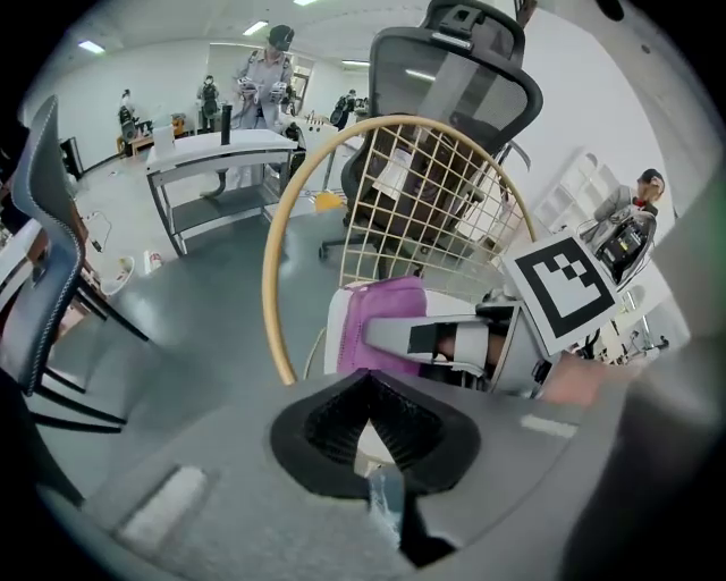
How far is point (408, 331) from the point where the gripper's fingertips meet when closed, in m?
0.034

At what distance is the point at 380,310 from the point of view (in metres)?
0.167

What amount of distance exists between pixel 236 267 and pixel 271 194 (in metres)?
0.505

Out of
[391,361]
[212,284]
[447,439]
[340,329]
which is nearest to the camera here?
[447,439]

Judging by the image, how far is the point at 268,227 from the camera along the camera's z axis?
93.8cm

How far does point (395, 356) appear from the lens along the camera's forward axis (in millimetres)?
139

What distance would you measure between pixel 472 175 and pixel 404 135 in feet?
0.864

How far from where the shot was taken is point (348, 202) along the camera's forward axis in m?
0.613

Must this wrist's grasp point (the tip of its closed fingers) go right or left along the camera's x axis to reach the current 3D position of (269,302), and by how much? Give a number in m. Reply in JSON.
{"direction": "left", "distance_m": 0.080}

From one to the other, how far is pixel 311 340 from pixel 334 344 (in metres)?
0.471

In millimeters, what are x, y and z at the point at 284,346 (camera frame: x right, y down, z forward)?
(-63, 46, 123)

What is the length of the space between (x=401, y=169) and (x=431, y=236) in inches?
10.41

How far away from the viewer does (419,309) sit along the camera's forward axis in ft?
0.520

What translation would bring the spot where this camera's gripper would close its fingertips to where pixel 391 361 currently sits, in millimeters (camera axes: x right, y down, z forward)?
(15, 9, 30)

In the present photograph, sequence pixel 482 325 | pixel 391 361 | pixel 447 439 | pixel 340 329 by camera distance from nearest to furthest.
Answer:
1. pixel 447 439
2. pixel 482 325
3. pixel 391 361
4. pixel 340 329

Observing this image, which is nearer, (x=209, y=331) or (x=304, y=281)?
(x=209, y=331)

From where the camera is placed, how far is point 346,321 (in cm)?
17.6

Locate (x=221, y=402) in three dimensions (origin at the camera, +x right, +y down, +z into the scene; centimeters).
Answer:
(-45.5, 36.2, 39.0)

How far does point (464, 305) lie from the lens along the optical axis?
36.4 centimetres

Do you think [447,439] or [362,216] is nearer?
[447,439]

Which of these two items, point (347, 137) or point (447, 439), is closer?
point (447, 439)

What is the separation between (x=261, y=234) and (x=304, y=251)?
0.992ft

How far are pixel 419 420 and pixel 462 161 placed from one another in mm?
656

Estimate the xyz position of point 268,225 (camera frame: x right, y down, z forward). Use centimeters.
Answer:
(-60.3, -39.6, 95.4)

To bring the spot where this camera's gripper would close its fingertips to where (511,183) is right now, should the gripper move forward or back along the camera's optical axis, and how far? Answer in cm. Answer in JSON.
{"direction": "forward", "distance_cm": 14.5}

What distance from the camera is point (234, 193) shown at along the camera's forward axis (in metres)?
0.804

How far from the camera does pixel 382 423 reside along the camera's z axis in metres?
0.089
